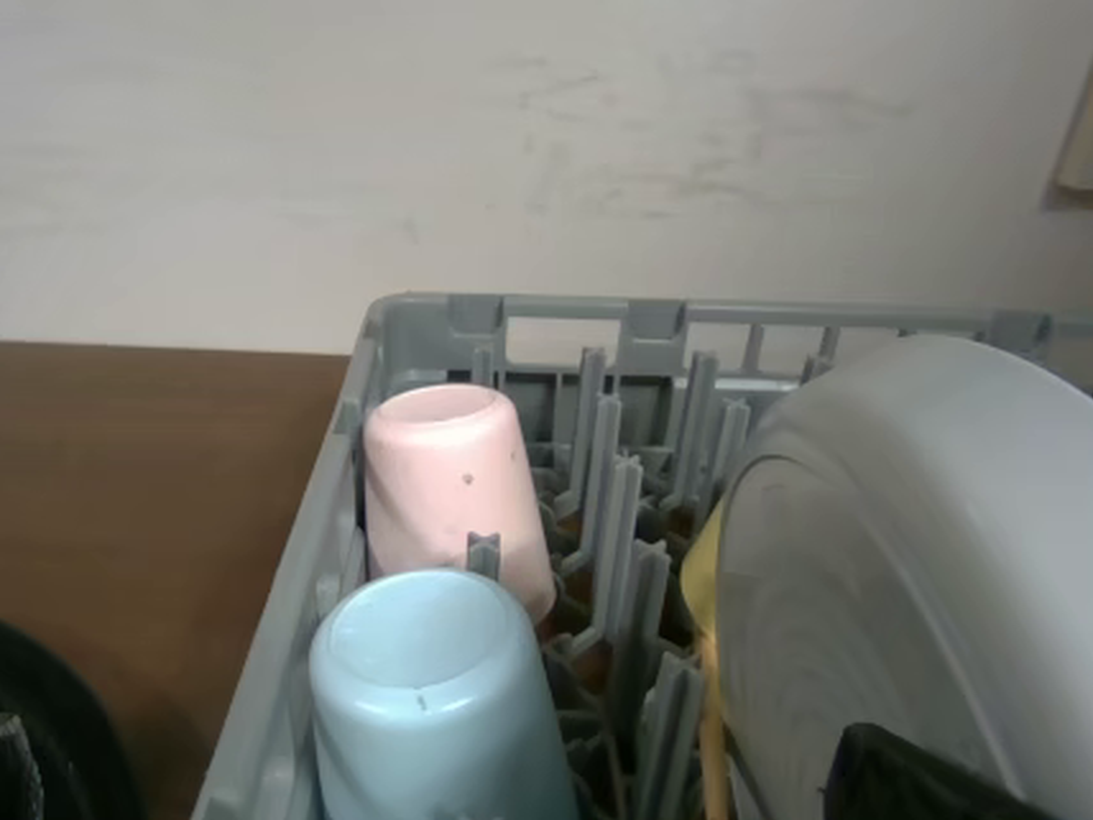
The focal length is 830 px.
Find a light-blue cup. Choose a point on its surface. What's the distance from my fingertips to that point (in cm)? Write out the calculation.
Where the fingertips would meet: at (425, 761), depth ≈ 9.5 cm
Light-blue cup: at (437, 726), depth ≈ 18.7 cm
Forward = object depth - fingertip depth = 18.7 - 9.5 = 9.2 cm
Right of the fingertips ≈ 0.3 cm
Down from the fingertips ≈ 2.6 cm
Distance = √(forward² + right² + down²) = √(9.2² + 0.3² + 2.6²) = 9.6 cm
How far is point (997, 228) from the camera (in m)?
0.541
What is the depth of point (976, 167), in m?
0.525
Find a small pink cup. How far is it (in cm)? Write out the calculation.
Pixel: (448, 468)
Edges: (365, 510), (536, 499)
Apparent size = √((536 - 365)² + (510 - 499)²) = 171 px
Physical size ≈ 6.4 cm
Depth = focal length × physical size / apparent size = 830 × 6.4 / 171 = 31.1 cm
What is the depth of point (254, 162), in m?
0.570
